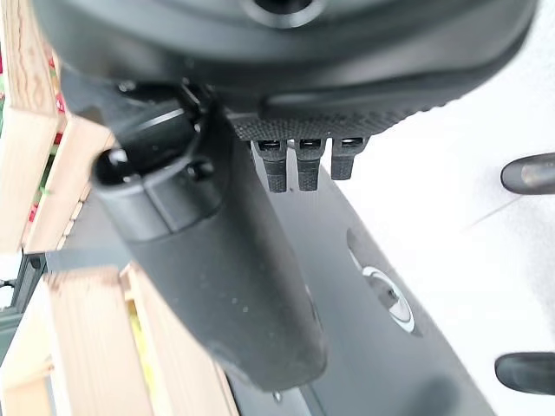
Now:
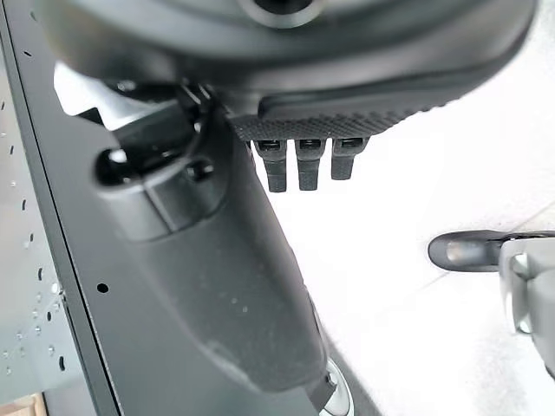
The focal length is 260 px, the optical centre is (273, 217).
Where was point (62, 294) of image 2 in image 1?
hidden
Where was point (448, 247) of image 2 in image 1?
[523, 170]
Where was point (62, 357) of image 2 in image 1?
hidden
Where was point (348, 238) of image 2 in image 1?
[411, 171]
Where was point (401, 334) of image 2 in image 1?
[462, 257]
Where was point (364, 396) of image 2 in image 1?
[423, 314]
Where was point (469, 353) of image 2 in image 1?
[532, 271]
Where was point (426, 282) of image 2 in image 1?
[492, 207]
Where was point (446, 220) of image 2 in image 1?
[518, 146]
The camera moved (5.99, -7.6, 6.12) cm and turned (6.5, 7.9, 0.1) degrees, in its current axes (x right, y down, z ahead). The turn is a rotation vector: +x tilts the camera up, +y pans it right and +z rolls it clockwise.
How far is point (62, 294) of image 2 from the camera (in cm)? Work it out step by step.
Match in image 1: hidden, so can't triangulate
Estimated depth ≈ 25.6 cm
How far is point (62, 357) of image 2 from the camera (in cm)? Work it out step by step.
Match in image 1: hidden, so can't triangulate
Estimated depth ≈ 22.8 cm
